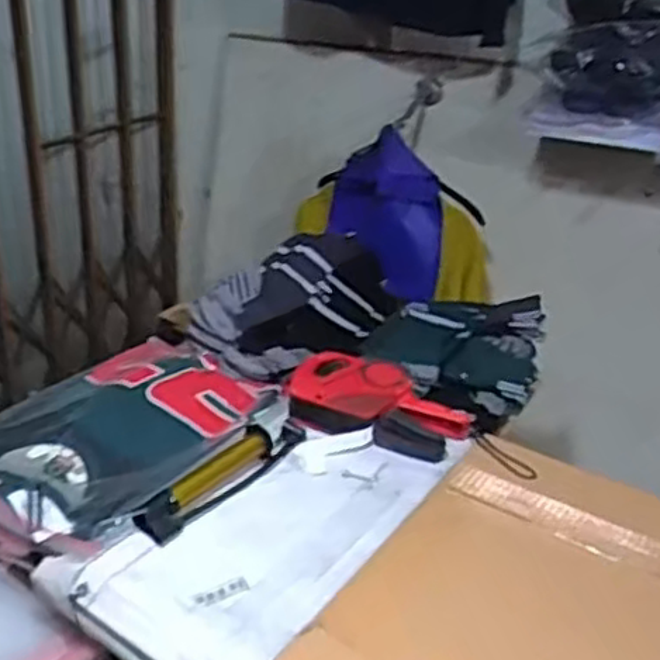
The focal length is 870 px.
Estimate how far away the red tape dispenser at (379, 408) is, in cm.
107.9
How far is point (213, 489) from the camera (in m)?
0.964
